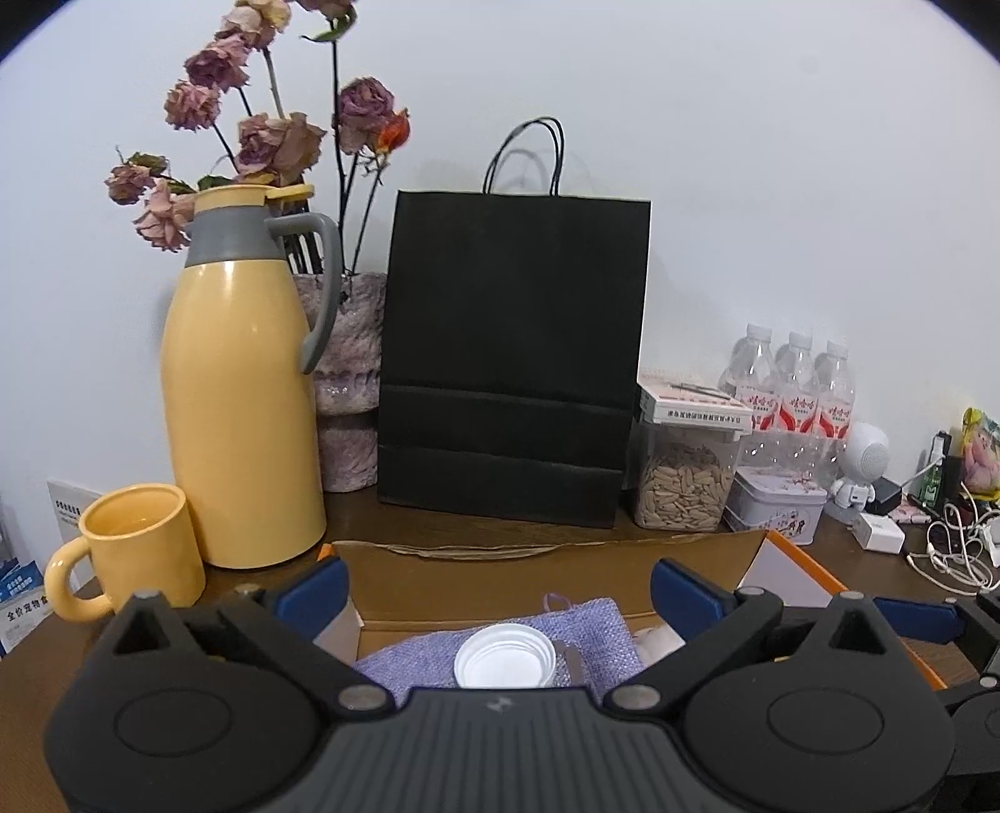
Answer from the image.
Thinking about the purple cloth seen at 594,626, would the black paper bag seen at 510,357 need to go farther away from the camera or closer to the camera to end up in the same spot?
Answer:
closer
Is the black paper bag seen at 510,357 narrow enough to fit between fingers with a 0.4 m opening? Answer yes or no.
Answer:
yes
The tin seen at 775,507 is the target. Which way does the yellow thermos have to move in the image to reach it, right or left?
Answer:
right
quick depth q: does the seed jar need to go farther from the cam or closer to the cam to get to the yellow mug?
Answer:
closer
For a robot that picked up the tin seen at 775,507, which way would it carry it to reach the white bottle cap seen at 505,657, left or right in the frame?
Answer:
left
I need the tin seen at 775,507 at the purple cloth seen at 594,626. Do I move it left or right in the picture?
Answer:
left
